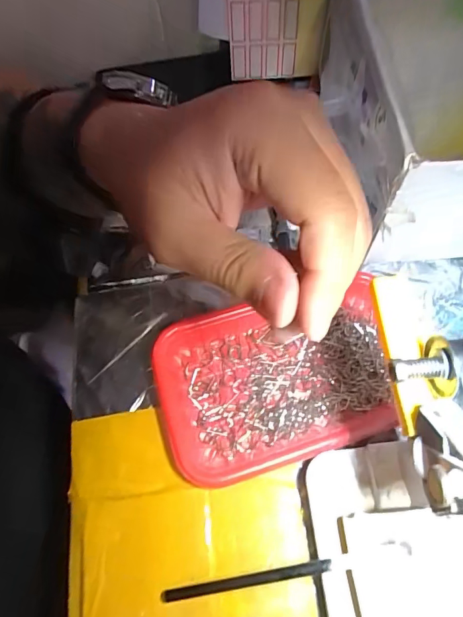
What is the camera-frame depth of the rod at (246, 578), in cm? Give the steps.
Edge pixels: (161, 599), (331, 564)
Real size parallel to the image plane ≈ 8.8 cm
Apparent size = √((331 - 161)² + (599 - 564)²) = 174 px
Focal length ≈ 430 px
Distance = focal length · real size / apparent size = 430 · 8.8 / 174 = 21.7 cm
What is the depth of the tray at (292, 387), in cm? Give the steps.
Edge pixels: (159, 416), (384, 356)
Real size parallel to the image plane ≈ 14.9 cm
Apparent size = √((384 - 159)² + (416 - 356)²) = 233 px
Distance = focal length · real size / apparent size = 430 · 14.9 / 233 = 27.5 cm
